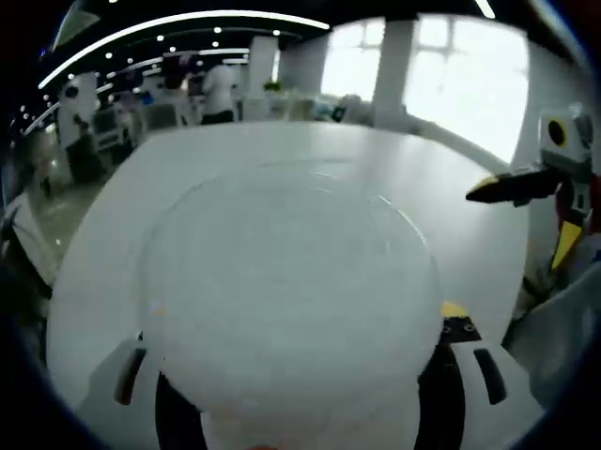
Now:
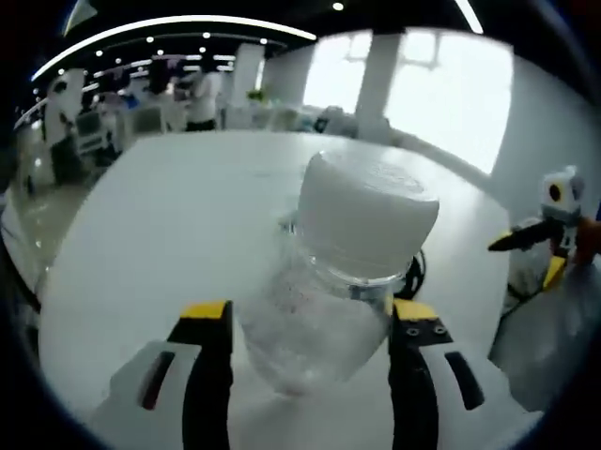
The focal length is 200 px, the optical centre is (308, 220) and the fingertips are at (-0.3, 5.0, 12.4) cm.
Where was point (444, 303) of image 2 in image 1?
[461, 294]
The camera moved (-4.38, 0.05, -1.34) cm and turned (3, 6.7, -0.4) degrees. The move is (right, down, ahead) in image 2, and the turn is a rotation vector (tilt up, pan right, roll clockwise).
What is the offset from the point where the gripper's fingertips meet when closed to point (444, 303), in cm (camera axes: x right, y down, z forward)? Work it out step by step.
In image 1: (461, 294)
Lens distortion: too large to triangulate
Depth by eye: about 22.3 cm
Right of the camera: about 19.9 cm
Down from the camera: about 12.1 cm
From the fingertips = (right, down, depth) - fingertips = (19.9, 12.1, 22.3) - (-0.3, 5.0, 12.4) = (20.2, 7.1, 9.9) cm
Would the fingertips close on that exact spot? no
